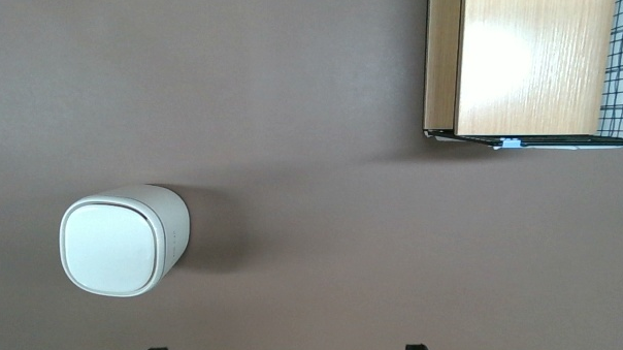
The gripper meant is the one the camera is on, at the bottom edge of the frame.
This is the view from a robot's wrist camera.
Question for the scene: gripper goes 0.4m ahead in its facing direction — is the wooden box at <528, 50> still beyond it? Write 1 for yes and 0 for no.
0
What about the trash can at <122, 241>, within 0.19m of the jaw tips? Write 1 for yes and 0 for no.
0
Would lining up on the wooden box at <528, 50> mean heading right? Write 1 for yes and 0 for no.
1
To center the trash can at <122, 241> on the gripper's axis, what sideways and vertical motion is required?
left 0.234m, down 0.034m
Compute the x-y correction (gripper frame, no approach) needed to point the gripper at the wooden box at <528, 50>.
right 0.231m, up 0.182m
